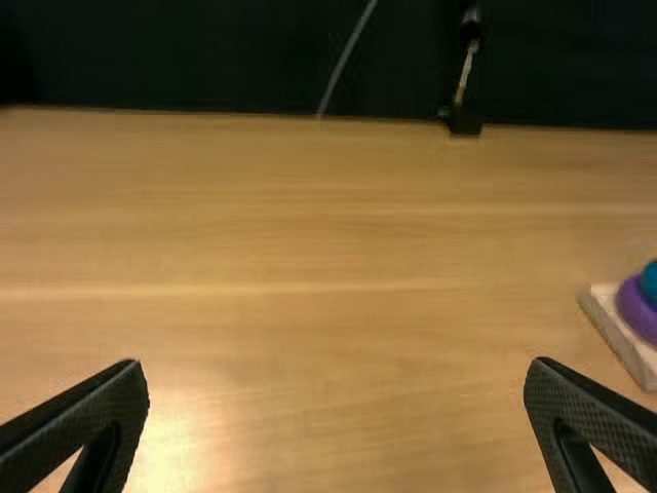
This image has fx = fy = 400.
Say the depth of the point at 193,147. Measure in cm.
roughly 48.3 centimeters
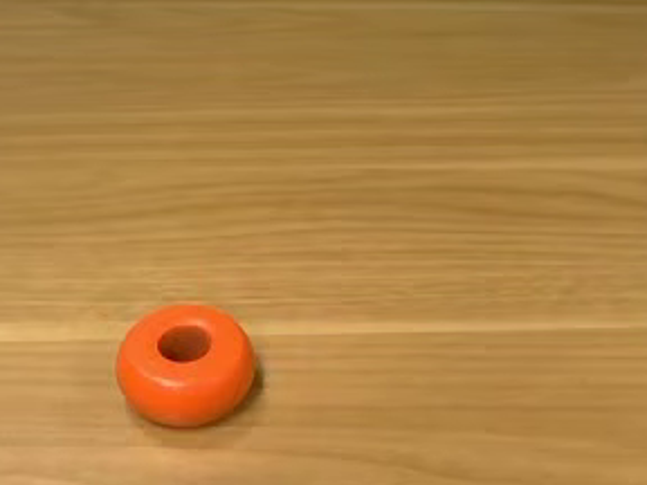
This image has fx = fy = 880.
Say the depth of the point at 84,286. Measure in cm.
roughly 32.6 centimeters
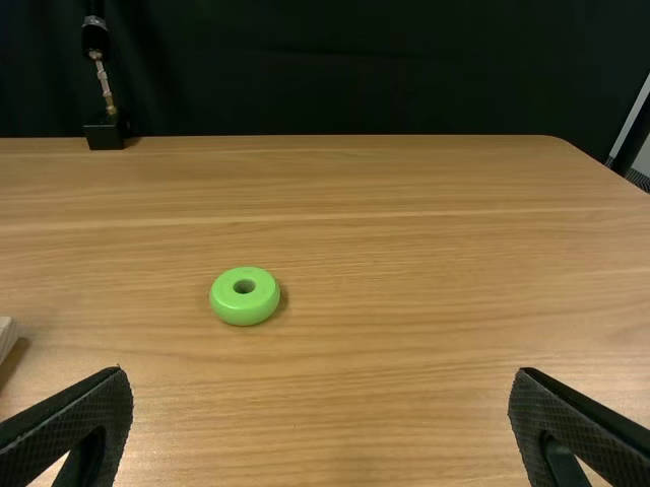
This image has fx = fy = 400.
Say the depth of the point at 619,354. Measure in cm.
roughly 28.5 centimeters
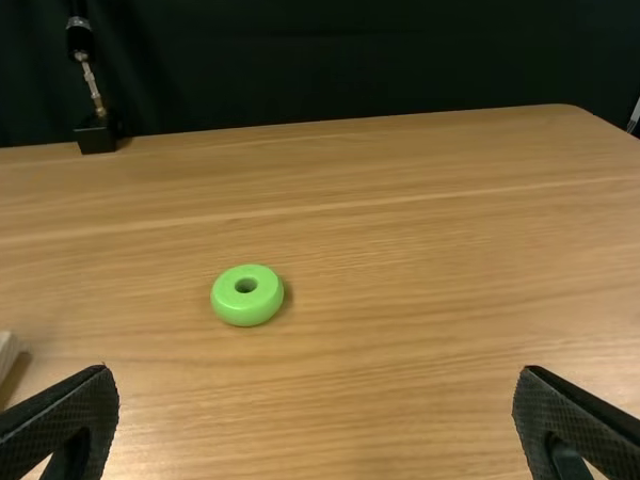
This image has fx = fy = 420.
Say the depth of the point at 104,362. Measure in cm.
roughly 27.6 centimeters
